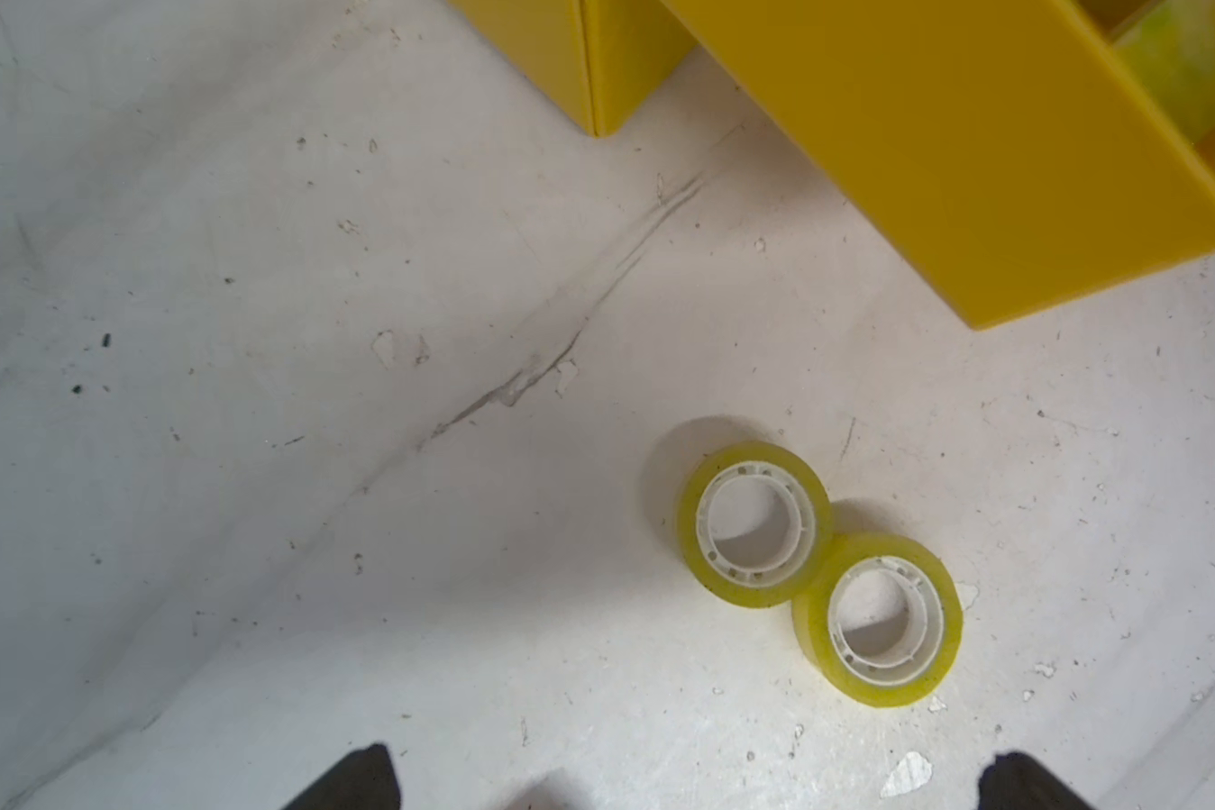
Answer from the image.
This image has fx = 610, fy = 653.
1. What depth would a depth sensor at the camera report for the yellow-green tape roll @ (886, 662)?
A) 9.5 cm
B) 18.7 cm
B
2. Do you know how wide the yellow-green tape roll @ (886, 662) is?
A) 7.2 cm
B) 3.1 cm
C) 11.0 cm
D) 4.7 cm
D
